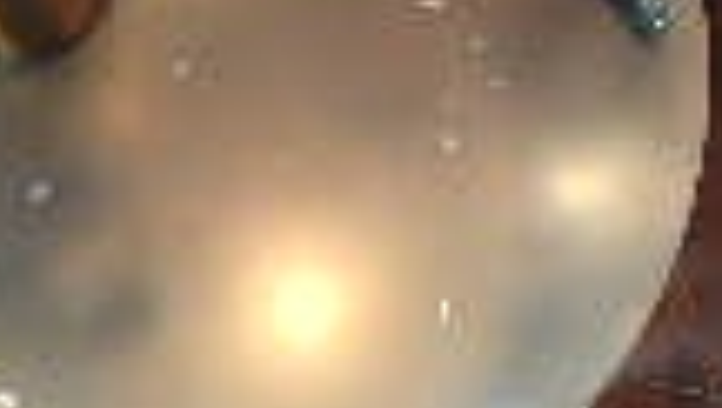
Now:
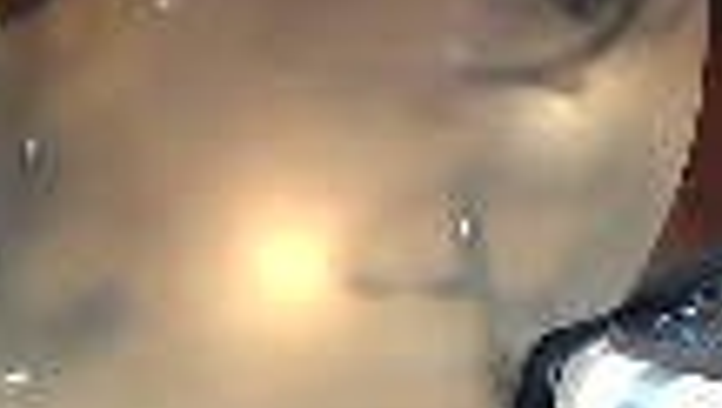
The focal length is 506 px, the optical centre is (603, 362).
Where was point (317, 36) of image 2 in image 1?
[336, 102]
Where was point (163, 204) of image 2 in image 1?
[172, 242]
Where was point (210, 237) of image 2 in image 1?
[212, 281]
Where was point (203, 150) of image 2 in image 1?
[216, 197]
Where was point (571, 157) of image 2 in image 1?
[570, 240]
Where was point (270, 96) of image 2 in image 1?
[285, 154]
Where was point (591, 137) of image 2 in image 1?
[591, 222]
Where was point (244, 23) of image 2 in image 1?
[268, 80]
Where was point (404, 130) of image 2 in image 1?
[409, 200]
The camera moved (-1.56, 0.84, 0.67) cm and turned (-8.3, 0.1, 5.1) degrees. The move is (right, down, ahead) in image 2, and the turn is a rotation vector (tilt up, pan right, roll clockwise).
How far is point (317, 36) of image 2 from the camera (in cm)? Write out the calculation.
Match in image 1: (336, 102)
Lens distortion: too large to triangulate
Estimated depth ≈ 26.1 cm
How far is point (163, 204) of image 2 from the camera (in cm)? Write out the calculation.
Match in image 1: (172, 242)
Lens distortion: too large to triangulate
Estimated depth ≈ 22.5 cm
